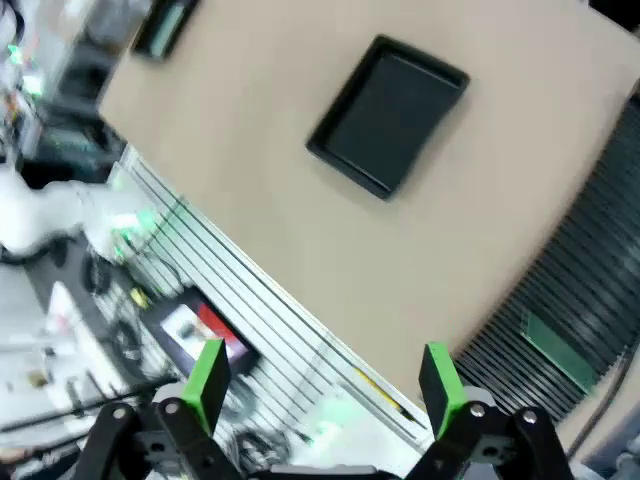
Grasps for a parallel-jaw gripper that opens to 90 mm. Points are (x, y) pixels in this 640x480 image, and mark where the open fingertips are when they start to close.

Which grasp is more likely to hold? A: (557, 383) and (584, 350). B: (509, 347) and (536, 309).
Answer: A

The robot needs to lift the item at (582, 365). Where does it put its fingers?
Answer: [[553, 371], [573, 348]]

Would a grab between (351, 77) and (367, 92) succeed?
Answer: Yes

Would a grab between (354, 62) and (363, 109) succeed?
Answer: Yes

